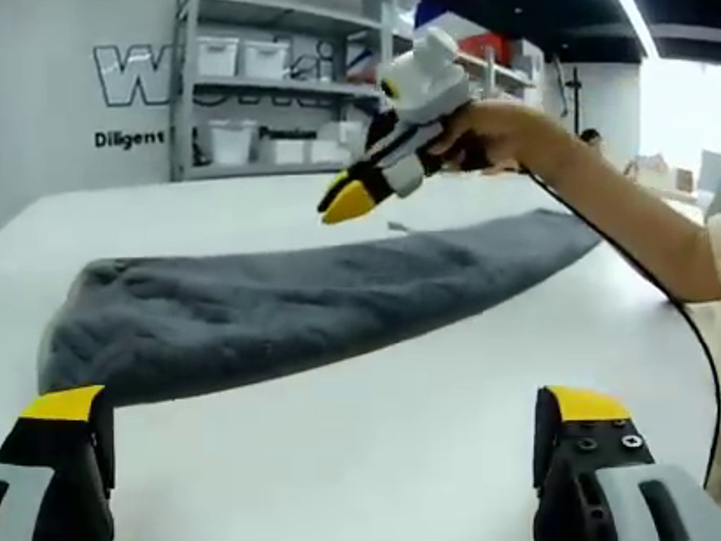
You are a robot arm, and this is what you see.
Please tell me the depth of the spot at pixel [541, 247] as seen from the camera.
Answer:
~39.9 centimeters.
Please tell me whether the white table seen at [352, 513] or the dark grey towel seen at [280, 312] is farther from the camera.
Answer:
The dark grey towel.
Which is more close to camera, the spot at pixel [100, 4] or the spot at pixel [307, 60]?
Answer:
The spot at pixel [100, 4].
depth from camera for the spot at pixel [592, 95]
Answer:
~486.5 centimeters.
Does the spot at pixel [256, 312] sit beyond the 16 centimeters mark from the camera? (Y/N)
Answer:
Y.
